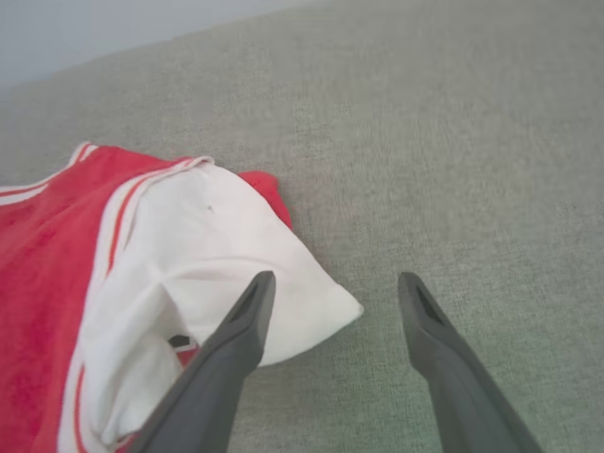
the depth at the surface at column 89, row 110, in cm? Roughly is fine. 25 centimetres
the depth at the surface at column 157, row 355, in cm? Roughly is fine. 11 centimetres
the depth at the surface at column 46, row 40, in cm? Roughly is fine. 41 centimetres
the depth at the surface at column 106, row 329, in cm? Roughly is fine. 11 centimetres
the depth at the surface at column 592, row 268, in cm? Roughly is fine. 13 centimetres
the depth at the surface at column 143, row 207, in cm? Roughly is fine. 13 centimetres
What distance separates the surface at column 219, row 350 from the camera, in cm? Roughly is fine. 7 centimetres
